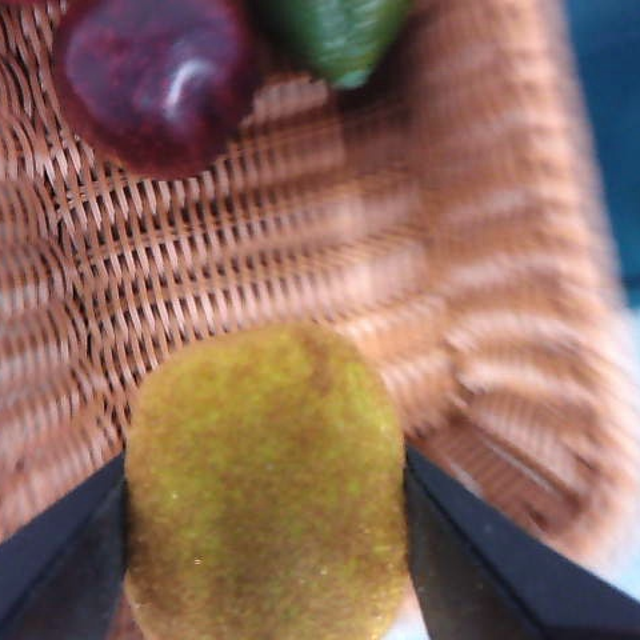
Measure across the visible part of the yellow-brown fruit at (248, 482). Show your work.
True span ≈ 4.8 cm
Opposite edges: (127, 482), (403, 482)
Span in pixels = 403 - 127 = 276 px
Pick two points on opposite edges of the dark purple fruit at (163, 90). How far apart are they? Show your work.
True span ≈ 5.9 cm
Opposite edges: (56, 90), (256, 90)
Span in pixels = 256 - 56 = 200 px
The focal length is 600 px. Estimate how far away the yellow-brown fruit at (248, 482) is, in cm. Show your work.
Depth = focal length · true span / span in pixels = 600 · 4.8 / 276 = 10.4 cm
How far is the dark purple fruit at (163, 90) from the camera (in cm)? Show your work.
Depth = focal length · true span / span in pixels = 600 · 5.9 / 200 = 17.7 cm
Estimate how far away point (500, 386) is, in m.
0.202
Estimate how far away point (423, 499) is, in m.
0.101
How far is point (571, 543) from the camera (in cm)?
17.4
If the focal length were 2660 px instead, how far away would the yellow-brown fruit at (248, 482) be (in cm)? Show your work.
Depth = focal length · true span / span in pixels = 2660 · 4.8 / 276 = 46.3 cm
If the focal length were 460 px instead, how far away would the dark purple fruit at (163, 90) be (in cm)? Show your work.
Depth = focal length · true span / span in pixels = 460 · 5.9 / 200 = 13.6 cm
